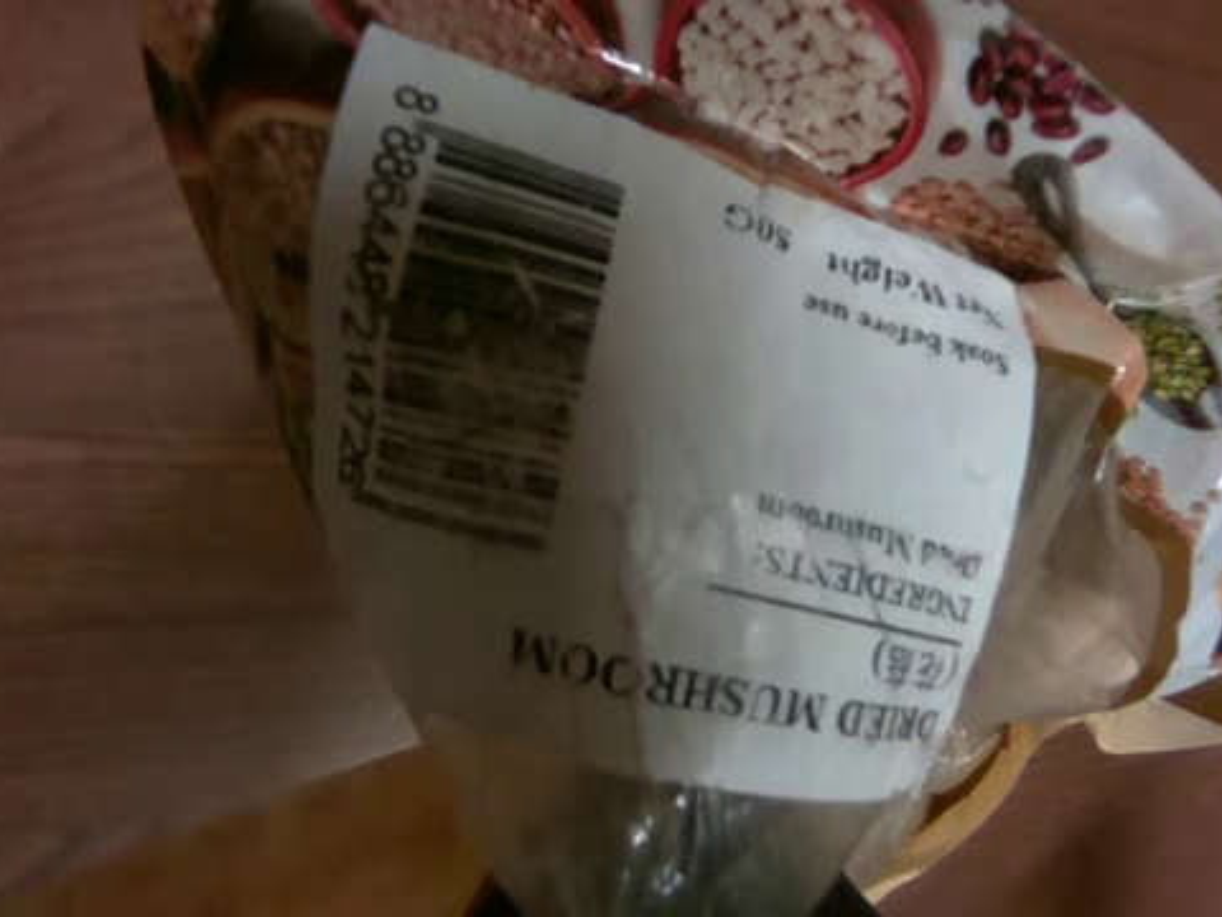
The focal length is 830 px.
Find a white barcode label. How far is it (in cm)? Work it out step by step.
Pixel: (673, 383)
Endpoints: (539, 749), (726, 169)
Apparent size = sqrt((726 - 539)**2 + (749 - 169)**2) = 609 px
True size ~ 4.8 cm
Distance = focal length * true size / apparent size = 830 * 4.8 / 609 = 6.5 cm
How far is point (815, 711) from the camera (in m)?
0.07
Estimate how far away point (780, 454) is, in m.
0.07
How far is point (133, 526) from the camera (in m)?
0.33
